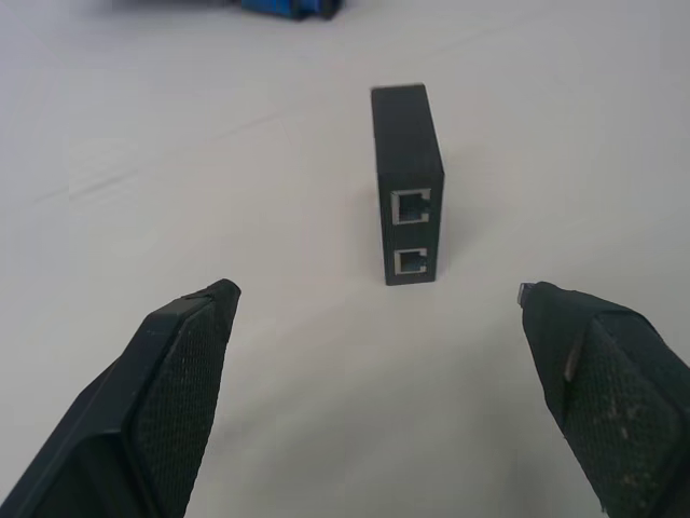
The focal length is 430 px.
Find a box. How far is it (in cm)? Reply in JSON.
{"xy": [406, 183], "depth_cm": 13.3}
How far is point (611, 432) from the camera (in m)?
0.067
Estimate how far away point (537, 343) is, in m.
0.092
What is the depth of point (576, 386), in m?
0.076
